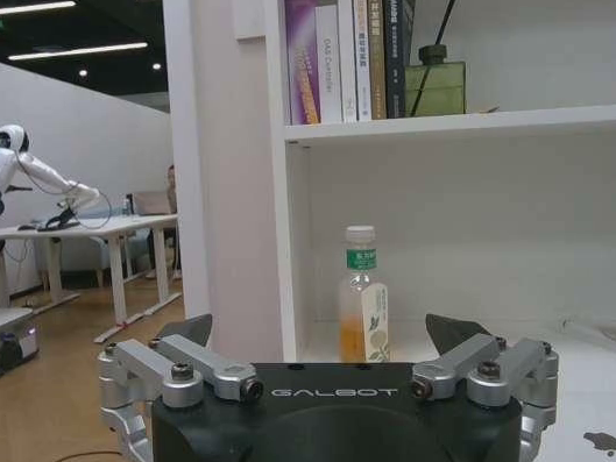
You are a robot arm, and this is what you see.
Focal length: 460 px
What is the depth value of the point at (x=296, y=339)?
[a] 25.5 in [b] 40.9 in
a
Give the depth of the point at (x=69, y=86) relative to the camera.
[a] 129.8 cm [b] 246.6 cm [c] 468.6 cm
c
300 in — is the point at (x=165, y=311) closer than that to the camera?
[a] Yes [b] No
a
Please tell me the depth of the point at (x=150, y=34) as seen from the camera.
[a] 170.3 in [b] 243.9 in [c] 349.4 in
b
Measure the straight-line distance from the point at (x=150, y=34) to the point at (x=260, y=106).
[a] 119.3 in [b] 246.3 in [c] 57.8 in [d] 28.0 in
b
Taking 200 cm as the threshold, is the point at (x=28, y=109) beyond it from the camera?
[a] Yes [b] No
a
